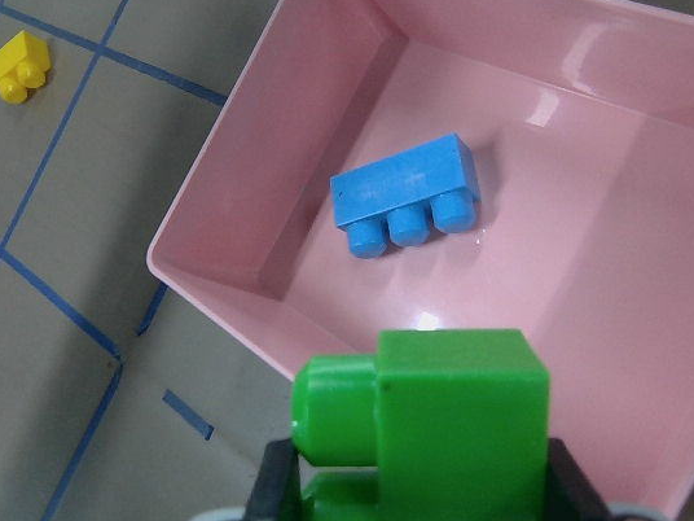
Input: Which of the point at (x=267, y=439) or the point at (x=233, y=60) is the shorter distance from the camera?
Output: point at (x=267, y=439)
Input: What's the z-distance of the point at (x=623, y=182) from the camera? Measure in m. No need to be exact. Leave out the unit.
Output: 0.35
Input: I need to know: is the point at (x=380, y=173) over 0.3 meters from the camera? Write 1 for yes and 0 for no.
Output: 1
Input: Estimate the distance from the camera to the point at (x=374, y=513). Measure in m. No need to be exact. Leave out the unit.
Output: 0.14
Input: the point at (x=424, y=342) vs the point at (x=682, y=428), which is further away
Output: point at (x=682, y=428)
